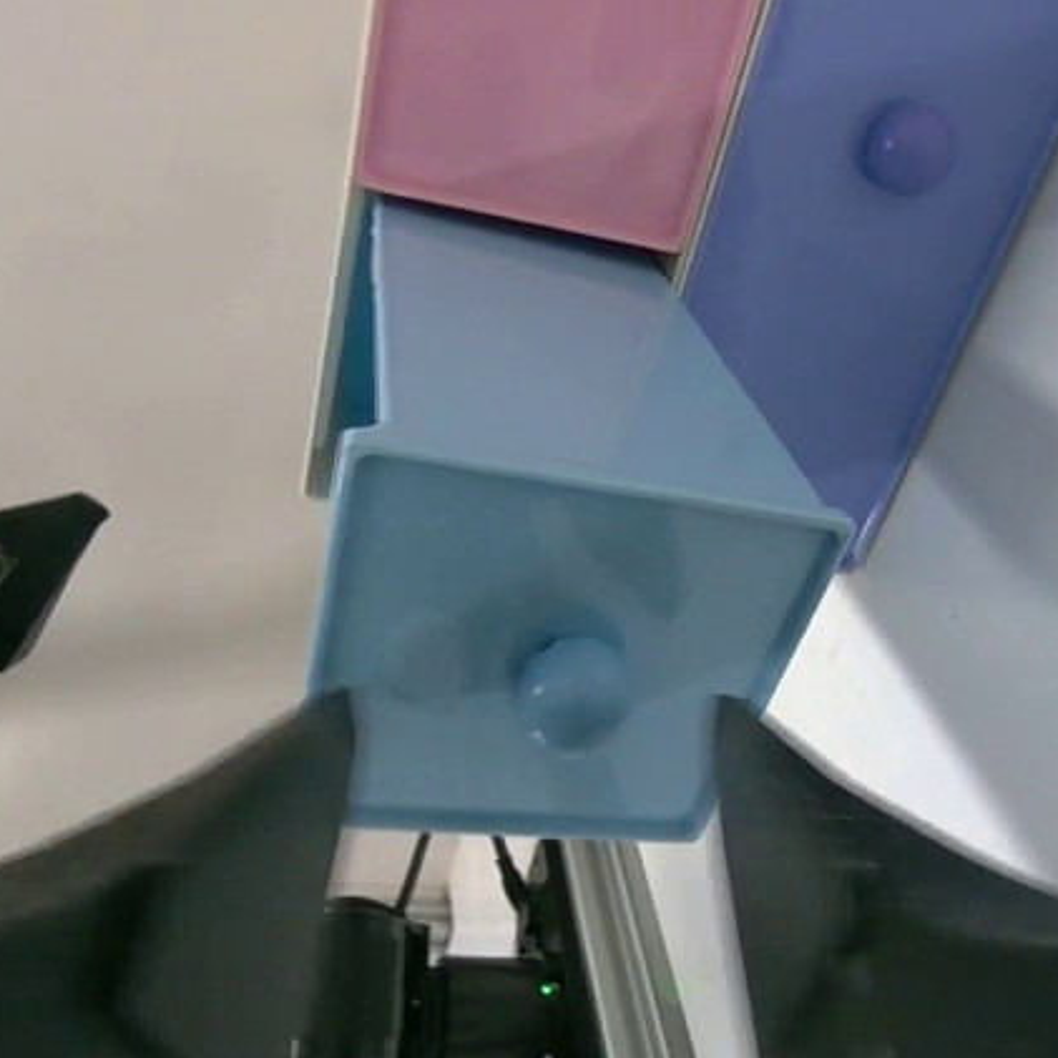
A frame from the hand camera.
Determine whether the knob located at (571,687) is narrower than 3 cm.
yes
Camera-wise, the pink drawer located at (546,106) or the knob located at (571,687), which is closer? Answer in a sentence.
Depth-wise, of the pink drawer located at (546,106) and the knob located at (571,687), the nearer is the knob.
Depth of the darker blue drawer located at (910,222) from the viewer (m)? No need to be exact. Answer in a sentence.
Measured from the camera, the darker blue drawer located at (910,222) is 0.23 m away.
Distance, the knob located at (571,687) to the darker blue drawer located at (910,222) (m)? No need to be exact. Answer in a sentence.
distance from the knob located at (571,687) to the darker blue drawer located at (910,222) is roughly 0.15 m
